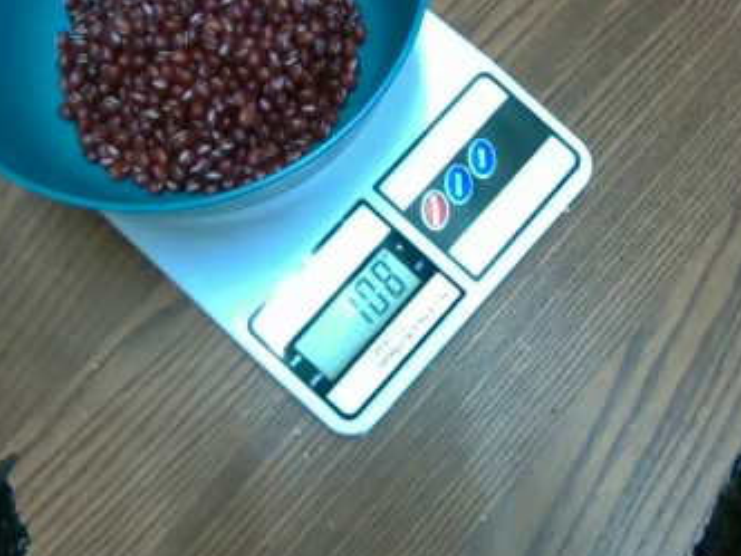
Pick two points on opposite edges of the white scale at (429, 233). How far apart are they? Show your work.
Physical span ≈ 15.1 cm
Edge pixels: (228, 334), (488, 60)
Span in the image = √((488 - 228)² + (334 - 60)²) = 378 px
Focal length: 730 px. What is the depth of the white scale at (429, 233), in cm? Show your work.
Distance from the camera = focal length × physical span / span in the image = 730 × 15.1 / 378 = 29.2 cm
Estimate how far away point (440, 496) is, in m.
0.283
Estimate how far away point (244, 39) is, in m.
0.260
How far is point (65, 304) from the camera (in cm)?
30.1
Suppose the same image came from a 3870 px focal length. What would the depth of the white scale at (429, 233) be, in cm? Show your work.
Distance from the camera = focal length × physical span / span in the image = 3870 × 15.1 / 378 = 154.6 cm
